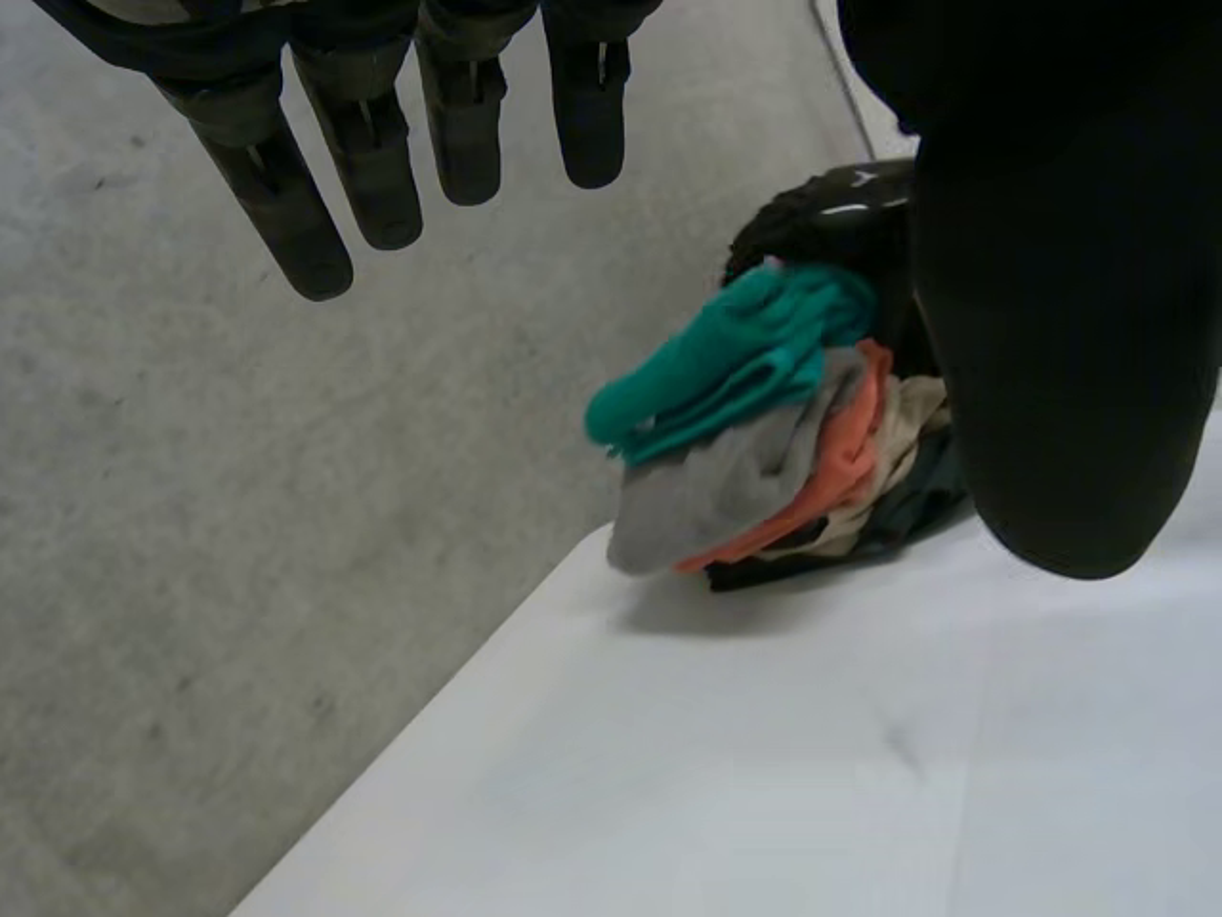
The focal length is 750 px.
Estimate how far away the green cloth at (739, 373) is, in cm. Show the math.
Physical size ~ 8.4 cm
Opposite edges: (695, 319), (768, 407)
Size in the image = sqrt((768 - 695)**2 + (407 - 319)**2) = 114 px
Depth = focal length * physical size / size in the image = 750 * 8.4 / 114 = 55.3 cm
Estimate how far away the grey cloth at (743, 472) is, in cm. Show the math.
Physical size ~ 7.3 cm
Opposite edges: (720, 431), (770, 517)
Size in the image = sqrt((770 - 720)**2 + (517 - 431)**2) = 99 px
Depth = focal length * physical size / size in the image = 750 * 7.3 / 99 = 55.3 cm
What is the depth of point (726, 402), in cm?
55.6
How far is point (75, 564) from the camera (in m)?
0.567
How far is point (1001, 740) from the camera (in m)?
0.377
